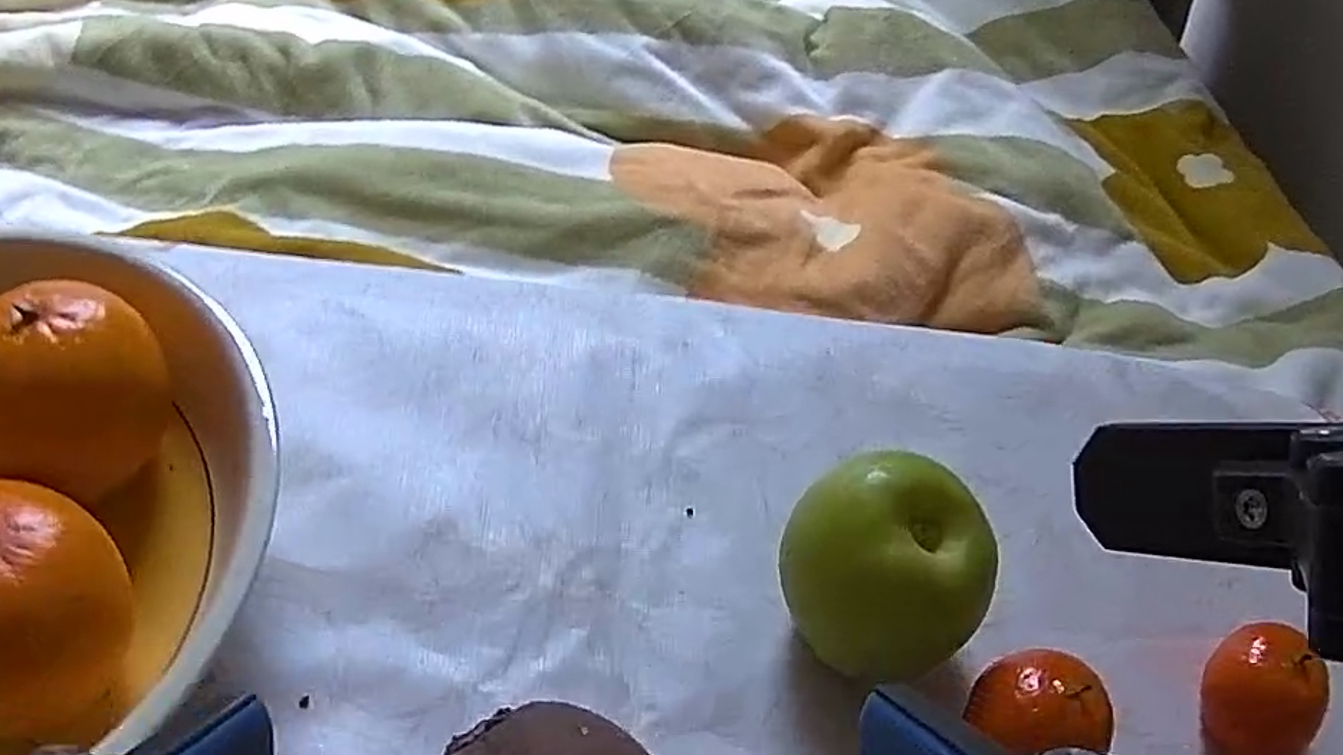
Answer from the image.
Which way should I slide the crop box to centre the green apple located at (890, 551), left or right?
right
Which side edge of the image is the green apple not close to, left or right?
left
